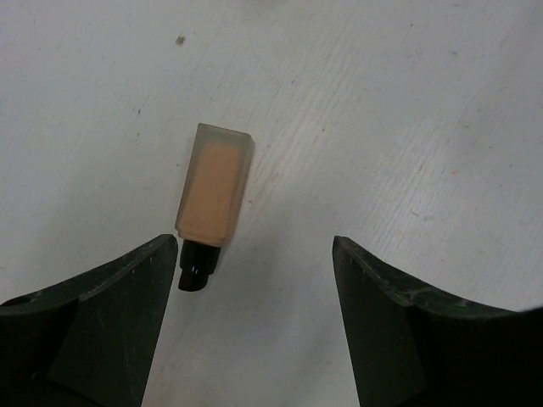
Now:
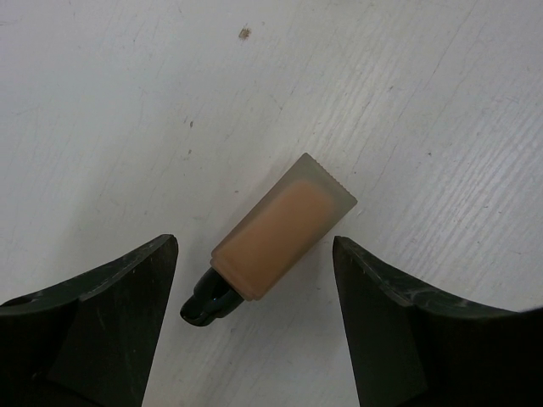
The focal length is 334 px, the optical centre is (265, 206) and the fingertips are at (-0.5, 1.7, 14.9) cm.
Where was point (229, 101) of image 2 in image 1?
[169, 93]
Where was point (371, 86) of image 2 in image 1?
[278, 80]
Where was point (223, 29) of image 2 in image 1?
[163, 36]
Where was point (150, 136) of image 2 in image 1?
[104, 122]
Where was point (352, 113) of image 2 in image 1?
[264, 100]
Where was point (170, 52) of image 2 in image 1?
[120, 54]
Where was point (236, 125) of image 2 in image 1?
[175, 111]
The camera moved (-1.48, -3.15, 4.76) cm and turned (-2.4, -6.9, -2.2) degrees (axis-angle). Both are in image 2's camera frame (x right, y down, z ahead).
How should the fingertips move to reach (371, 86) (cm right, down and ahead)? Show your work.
In image 1: (278, 80)
Lens distortion: small
Corrected for the turn = (278, 80) rotated by (2.4, 6.9, 2.2) degrees = (325, 63)
Shift in x = 325 − 371 = -46 px
Pixels from centre = 325 − 265 = 60 px
Depth = (focal length × move right − pixels from centre × move ahead) / shift = (334 × (-1.48) − 60 × 4.76) / (-46) = (-494.32 − 285.6) / (-46) = -779.92 / (-46) = 17.0 cm
Right of the camera = (x − centre x) × depth / focal length = (371 − 265) × 17.0 / 334 = 5.4 cm
Down from the camera = (y − centre y) × depth / focal length = (86 − 206) × 17.0 / 334 = -6.1 cm
Offset = (right, down, depth) − fingertips = (5.4, -6.1, 17.0) − (-0.5, 1.7, 14.9) = (5.9, -7.8, 2.1) cm
Between the fingers? no
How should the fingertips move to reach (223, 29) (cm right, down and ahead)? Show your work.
In image 1: (163, 36)
Lens distortion: small, but the point shifts too little to triangulate reliably
Depth by eye ≈ 17.9 cm
Right of the camera = (x − centre x) × depth / focal length = (223 − 265) × 17.9 / 334 = -2.3 cm
Down from the camera = (y − centre y) × depth / focal length = (29 − 206) × 17.9 / 334 = -9.5 cm
Offset = (right, down, depth) − fingertips = (-2.3, -9.5, 17.9) − (-0.5, 1.7, 14.9) = (-1.8, -11.2, 3.0) cm
Between the fingers? no
